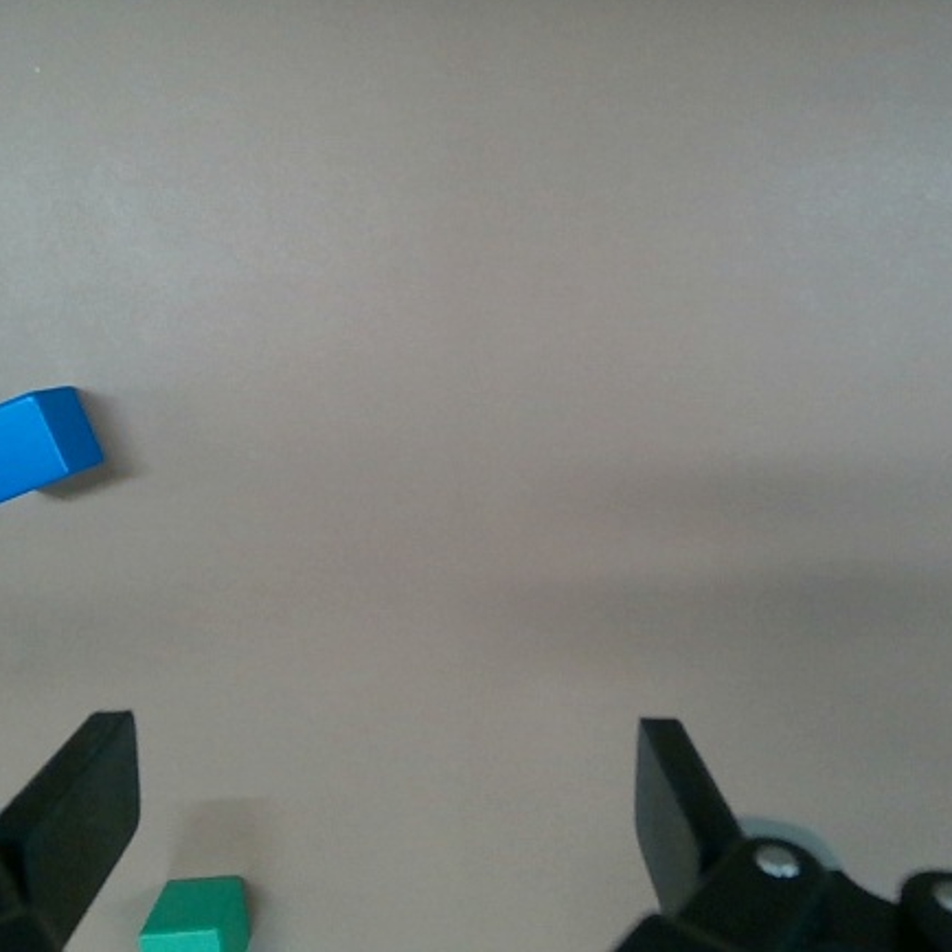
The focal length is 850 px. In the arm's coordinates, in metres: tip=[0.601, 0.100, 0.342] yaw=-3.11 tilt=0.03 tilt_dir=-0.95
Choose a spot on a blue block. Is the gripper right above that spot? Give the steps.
Blue block: at (31, 442)
Spot straight below the gripper: (440, 477)
Error right in the image ≈ -0.218 m
Error up in the image ≈ 0.030 m
Image right, in the arm's axes = (cos(yaw), sin(yaw)) = (cos(-3.11), sin(-3.11)) = (-1.000, -0.032)
Image up, in the arm's axes = (-sin(yaw), cos(yaw)) = (0.032, -1.000)
Move = error right × image right + error up × image up = -0.218 × (-1.000, -0.032) + 0.030 × (0.032, -1.000) = (0.219, -0.023) m
New position = tip + move = (0.601, 0.100) + (0.219, -0.023) = (0.820, 0.077) m
Length of the move = √(0.219² + (-0.023)²) = 0.220 m
Lined up (within 0.02 m)? 0.220 ≥ 0.02, so no
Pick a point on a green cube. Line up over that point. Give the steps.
Green cube: at (200, 913)
Spot straight below the gripper: (440, 477)
Error right in the image ≈ -0.150 m
Error up in the image ≈ -0.262 m
Image right, in the arm's axes = (cos(yaw), sin(yaw)) = (cos(-3.11), sin(-3.11)) = (-1.000, -0.032)
Image up, in the arm's axes = (-sin(yaw), cos(yaw)) = (0.032, -1.000)
Move = error right × image right + error up × image up = -0.150 × (-1.000, -0.032) + (-0.262) × (0.032, -1.000) = (0.142, 0.267) m
New position = tip + move = (0.601, 0.100) + (0.142, 0.267) = (0.743, 0.367) m
Length of the move = √(0.142² + 0.267²) = 0.302 m
Lined up to begin with (within 0.02 m)? 0.302 ≥ 0.02, so no
